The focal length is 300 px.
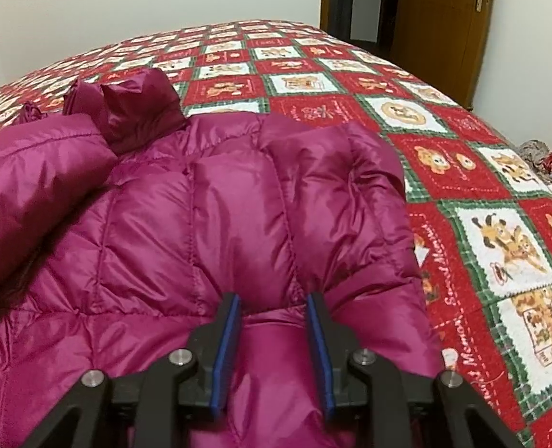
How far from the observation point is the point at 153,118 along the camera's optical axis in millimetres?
199

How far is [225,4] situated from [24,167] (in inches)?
63.63

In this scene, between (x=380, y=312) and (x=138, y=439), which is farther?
(x=380, y=312)

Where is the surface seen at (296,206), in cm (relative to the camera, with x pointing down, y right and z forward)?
(-0.8, 0.9, 13.1)

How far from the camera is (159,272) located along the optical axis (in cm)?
11.3

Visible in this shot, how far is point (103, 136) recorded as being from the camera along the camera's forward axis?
0.168 meters

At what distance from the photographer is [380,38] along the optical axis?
2.233 m

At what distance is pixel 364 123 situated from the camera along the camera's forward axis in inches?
10.00

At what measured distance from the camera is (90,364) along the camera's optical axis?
0.088 meters

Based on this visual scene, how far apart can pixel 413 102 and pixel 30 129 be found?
36.5 centimetres

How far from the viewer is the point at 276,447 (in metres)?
0.076

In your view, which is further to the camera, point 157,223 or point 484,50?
point 484,50

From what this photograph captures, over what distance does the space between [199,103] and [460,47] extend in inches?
72.60

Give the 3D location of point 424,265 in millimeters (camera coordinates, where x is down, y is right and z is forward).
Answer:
(22, 78, 140)

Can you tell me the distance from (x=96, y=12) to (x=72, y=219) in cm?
168.0

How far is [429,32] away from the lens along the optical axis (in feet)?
4.886

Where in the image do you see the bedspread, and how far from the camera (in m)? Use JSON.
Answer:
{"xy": [495, 208], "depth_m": 0.174}

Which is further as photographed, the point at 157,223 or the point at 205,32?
the point at 205,32
